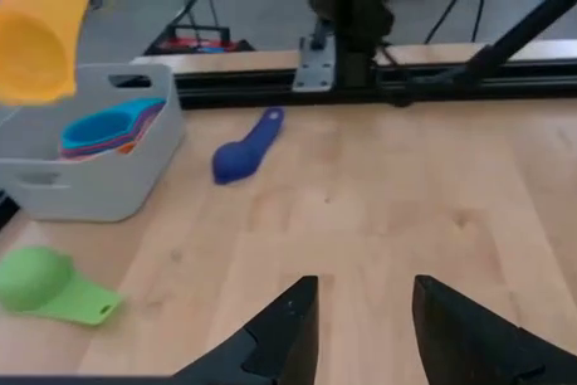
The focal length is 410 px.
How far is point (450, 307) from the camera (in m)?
0.084
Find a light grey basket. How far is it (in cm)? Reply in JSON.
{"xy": [93, 189], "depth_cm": 38.0}
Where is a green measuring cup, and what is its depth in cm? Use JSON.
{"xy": [38, 284], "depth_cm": 33.6}
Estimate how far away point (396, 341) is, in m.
0.300
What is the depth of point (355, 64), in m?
0.514
